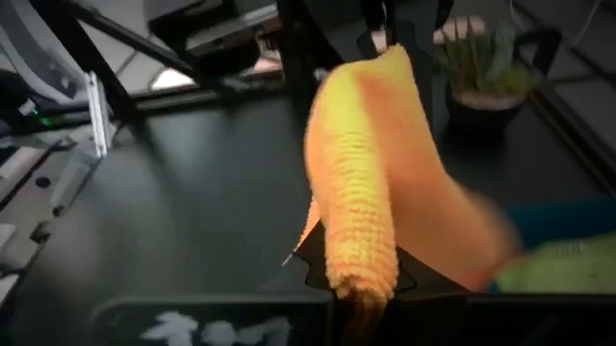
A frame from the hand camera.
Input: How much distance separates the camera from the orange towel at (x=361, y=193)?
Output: 76 mm
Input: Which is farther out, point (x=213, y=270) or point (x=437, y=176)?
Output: point (x=213, y=270)
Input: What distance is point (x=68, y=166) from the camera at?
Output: 1839 mm
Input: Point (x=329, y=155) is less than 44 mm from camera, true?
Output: no
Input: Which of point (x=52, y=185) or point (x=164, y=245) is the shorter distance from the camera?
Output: point (x=164, y=245)
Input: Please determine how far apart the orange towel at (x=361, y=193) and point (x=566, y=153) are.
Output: 432 mm
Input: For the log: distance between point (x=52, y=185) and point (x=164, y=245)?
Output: 2035 mm
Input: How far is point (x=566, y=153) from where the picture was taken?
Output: 381 mm
